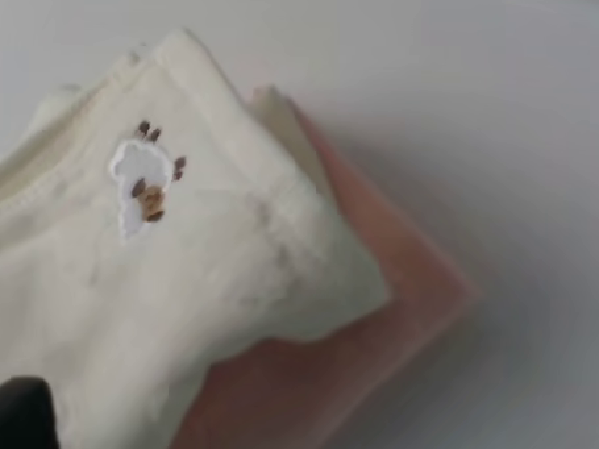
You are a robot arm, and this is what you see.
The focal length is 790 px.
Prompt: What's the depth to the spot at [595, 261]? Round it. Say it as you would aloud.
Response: twenty-nine centimetres

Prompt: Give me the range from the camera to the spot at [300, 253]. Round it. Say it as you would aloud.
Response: twenty-one centimetres

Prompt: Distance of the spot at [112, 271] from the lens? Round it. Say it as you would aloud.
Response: twenty-four centimetres

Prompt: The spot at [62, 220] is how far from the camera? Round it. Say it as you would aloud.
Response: twenty-five centimetres

